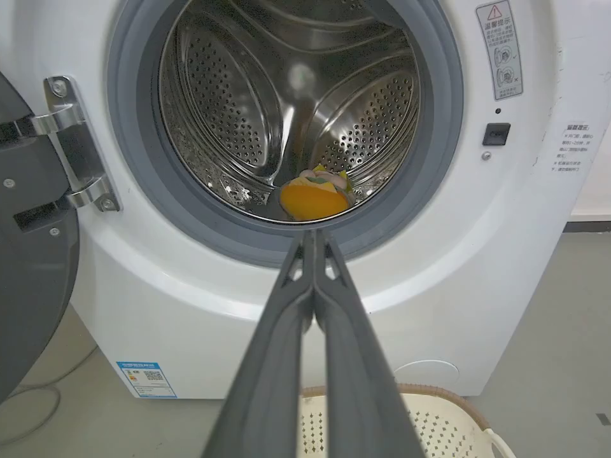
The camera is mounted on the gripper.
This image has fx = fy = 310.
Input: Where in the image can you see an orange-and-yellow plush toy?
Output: (314, 199)
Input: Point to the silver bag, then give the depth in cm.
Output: Not found.
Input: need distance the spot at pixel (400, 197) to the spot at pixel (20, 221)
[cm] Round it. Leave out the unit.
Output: 37
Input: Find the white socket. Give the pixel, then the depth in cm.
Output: Not found.
